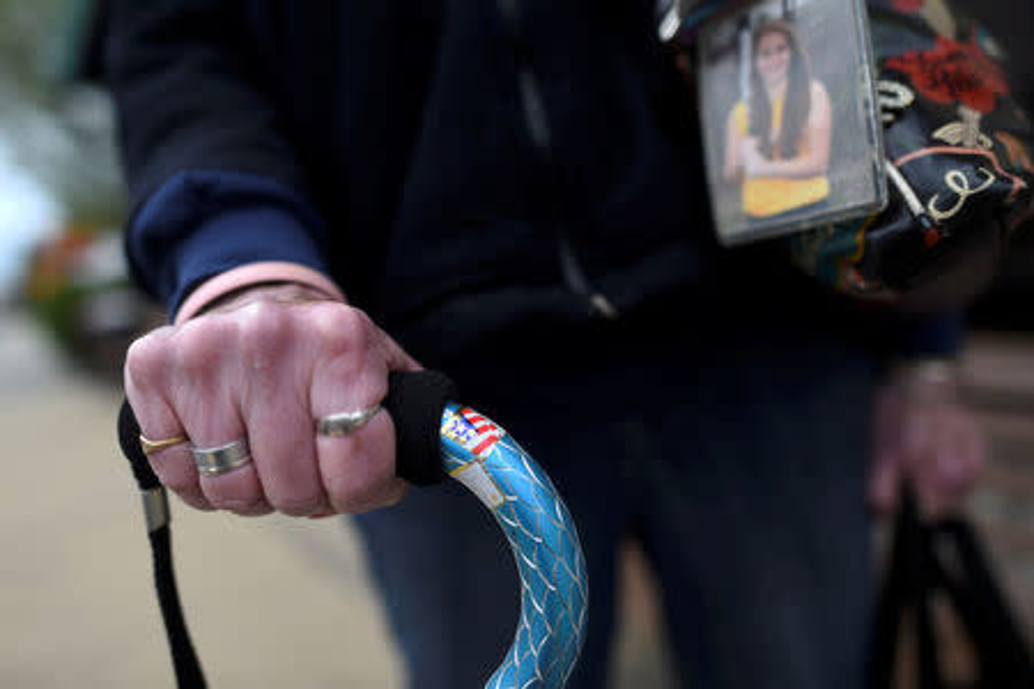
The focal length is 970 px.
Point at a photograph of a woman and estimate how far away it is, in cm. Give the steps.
Location: (780, 129)
Opposite edges: (777, 214), (782, 21)
Apparent span = sqrt((782 - 777)^2 + (214 - 21)^2) = 193 px
Real span: about 7.8 cm
Depth = focal length * real span / apparent span = 970 * 7.8 / 193 = 39.2 cm
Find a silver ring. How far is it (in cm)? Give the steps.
Location: (345, 421)
Opposite edges: (318, 430), (380, 409)
Apparent span = sqrt((380 - 318)^2 + (430 - 409)^2) = 65 px
Real span: about 2.2 cm
Depth = focal length * real span / apparent span = 970 * 2.2 / 65 = 32.8 cm
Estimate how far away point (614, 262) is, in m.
0.481
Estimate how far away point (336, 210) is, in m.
0.479
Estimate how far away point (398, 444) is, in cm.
33.4
